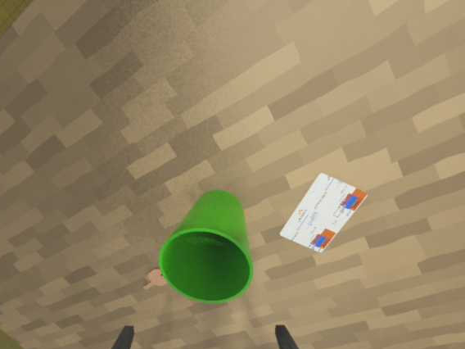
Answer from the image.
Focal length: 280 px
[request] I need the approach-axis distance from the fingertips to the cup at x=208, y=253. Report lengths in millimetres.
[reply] Still 178 mm.
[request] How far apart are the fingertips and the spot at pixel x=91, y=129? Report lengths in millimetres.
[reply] 262 mm from the fingertips.
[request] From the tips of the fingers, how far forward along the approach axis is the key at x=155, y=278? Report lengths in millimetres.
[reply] 237 mm from the fingertips.
